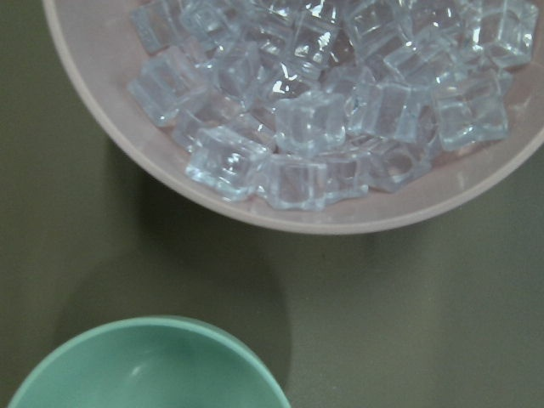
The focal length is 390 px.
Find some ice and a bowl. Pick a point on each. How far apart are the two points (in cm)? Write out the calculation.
Ice: at (225, 161), depth ≈ 15.4 cm
Bowl: at (103, 54), depth ≈ 15.5 cm
Gap across the image ≈ 6.4 cm
Depth gap = 15.5 - 15.4 = 0.1 cm
Total distance = √(gap across the image² + depth gap²) = √(6.4² + 0.1²) = 6.4 cm
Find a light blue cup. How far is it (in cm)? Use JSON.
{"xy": [165, 361], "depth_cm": 22.9}
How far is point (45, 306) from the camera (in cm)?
22.8
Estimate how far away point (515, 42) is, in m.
0.164
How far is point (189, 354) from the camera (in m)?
0.229
